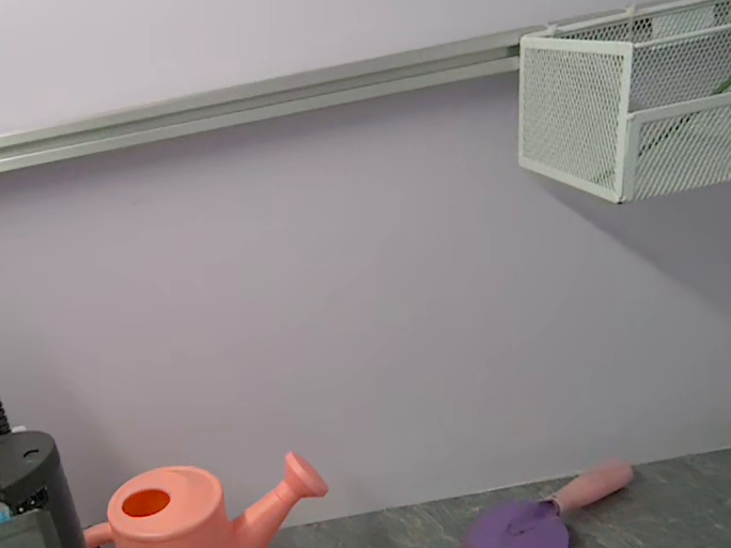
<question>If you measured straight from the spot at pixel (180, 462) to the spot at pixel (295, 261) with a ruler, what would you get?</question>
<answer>223 millimetres</answer>
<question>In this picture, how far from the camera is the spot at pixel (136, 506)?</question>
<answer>559 millimetres</answer>
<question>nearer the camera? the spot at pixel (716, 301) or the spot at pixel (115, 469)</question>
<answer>the spot at pixel (115, 469)</answer>
